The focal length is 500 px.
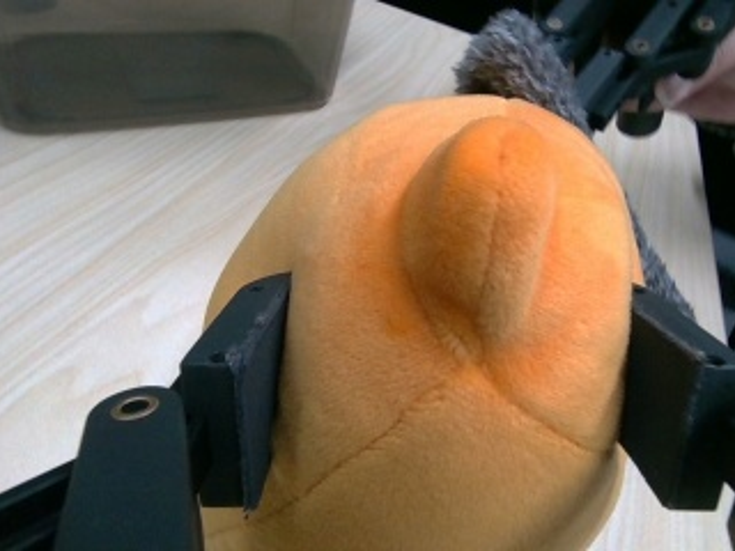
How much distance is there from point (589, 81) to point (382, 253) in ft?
0.404

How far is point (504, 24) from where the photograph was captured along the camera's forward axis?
0.142m

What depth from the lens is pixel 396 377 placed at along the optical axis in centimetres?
7.5

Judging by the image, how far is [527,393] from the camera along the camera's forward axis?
7.3cm

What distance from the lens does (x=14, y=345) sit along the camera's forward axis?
0.615ft

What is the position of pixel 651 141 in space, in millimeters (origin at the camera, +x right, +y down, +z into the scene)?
(234, -111, 397)

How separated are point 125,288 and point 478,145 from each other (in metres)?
0.185

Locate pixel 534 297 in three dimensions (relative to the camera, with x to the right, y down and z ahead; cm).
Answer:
(2.5, 0.3, 7.3)

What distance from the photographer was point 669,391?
6.9 centimetres

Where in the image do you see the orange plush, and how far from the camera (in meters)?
(449, 334), 0.075 meters

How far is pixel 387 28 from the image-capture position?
0.459 m

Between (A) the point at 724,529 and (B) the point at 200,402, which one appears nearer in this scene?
(B) the point at 200,402

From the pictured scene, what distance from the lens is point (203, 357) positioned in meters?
0.069

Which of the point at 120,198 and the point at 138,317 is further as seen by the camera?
the point at 120,198

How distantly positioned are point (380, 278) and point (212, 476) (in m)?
0.038

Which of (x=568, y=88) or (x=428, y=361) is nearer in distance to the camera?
(x=428, y=361)

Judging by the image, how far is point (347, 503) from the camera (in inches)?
2.99

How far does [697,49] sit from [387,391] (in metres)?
0.171
